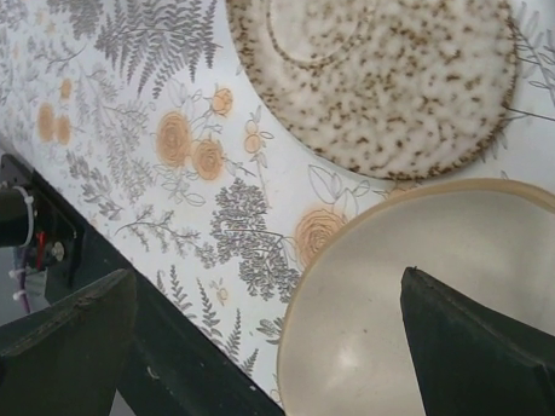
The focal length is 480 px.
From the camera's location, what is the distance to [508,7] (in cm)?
18.4

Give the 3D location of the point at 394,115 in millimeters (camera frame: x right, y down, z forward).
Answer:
(54, -43, 222)

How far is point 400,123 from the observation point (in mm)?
220

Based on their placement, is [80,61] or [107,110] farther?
[80,61]

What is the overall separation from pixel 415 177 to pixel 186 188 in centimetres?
17.8

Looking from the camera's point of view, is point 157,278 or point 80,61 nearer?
point 157,278

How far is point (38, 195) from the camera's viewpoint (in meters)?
0.490

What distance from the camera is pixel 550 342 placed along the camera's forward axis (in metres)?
0.087

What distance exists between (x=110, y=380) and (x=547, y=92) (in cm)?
18.5

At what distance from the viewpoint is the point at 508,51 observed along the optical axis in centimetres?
18.4

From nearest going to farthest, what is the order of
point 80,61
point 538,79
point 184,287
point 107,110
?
point 538,79 → point 184,287 → point 107,110 → point 80,61

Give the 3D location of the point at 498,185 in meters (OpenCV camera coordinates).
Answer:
(0.076, -0.008, 0.164)

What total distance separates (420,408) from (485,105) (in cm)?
13.5

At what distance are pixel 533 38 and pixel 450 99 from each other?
38 mm

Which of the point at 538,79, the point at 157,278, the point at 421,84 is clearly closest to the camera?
the point at 538,79

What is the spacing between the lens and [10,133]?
549mm

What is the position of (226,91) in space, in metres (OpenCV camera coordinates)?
(-0.032, -0.074, 0.303)

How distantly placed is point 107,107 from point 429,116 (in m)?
0.287

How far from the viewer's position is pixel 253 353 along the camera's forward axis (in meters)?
0.301

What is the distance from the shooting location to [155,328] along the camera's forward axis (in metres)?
0.373

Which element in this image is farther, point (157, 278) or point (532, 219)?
point (157, 278)

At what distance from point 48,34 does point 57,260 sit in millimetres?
224

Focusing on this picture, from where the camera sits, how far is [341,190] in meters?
0.251
